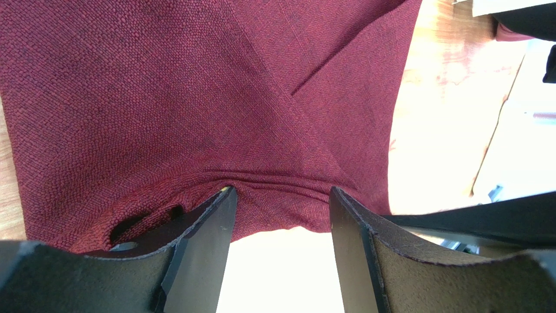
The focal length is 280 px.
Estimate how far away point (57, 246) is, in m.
0.11
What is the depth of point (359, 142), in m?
0.23
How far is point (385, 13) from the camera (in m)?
0.21
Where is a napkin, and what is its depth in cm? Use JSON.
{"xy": [196, 98], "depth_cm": 13.4}
